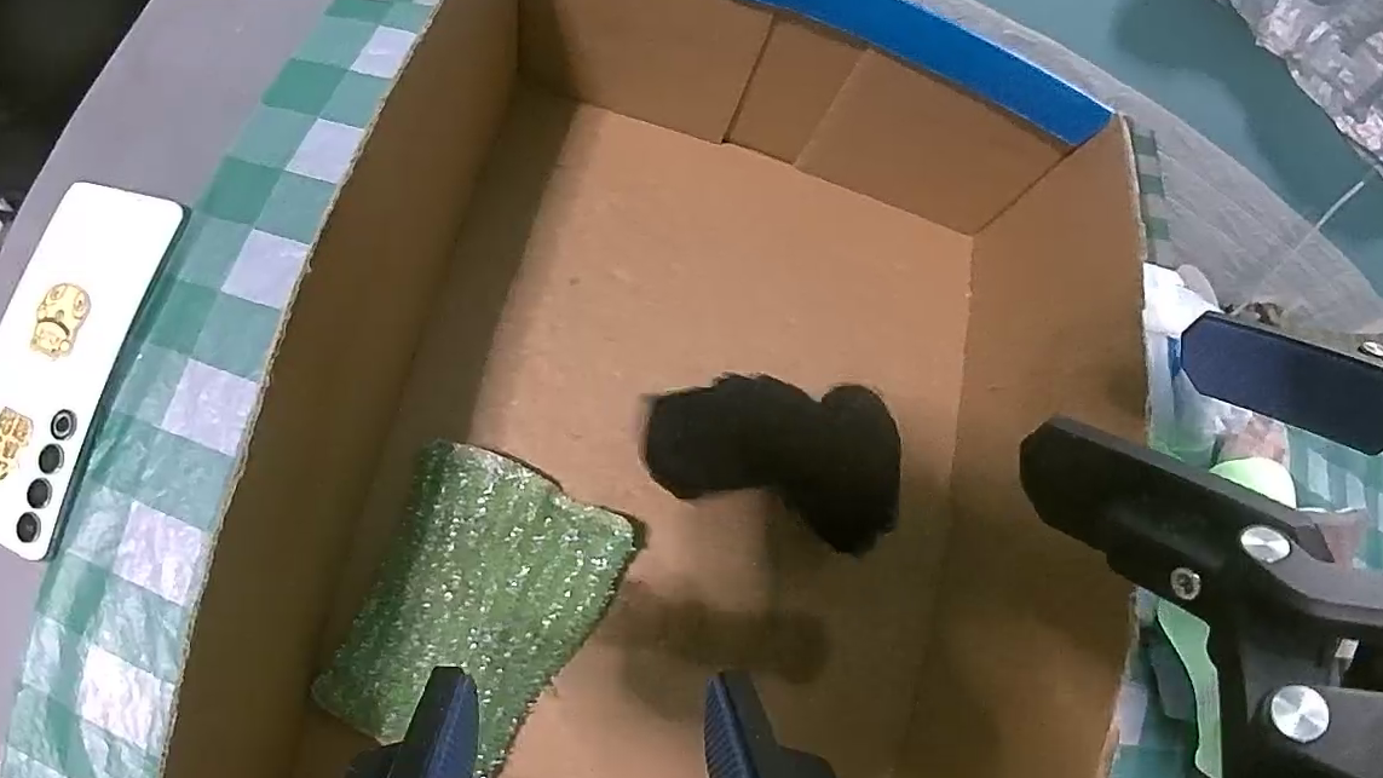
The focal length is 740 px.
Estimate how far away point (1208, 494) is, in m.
0.075
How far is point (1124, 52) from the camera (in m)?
0.633
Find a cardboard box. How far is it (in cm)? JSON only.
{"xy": [620, 184], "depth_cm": 28.5}
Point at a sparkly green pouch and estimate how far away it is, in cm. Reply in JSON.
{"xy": [499, 577], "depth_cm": 24.4}
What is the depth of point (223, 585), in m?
0.153
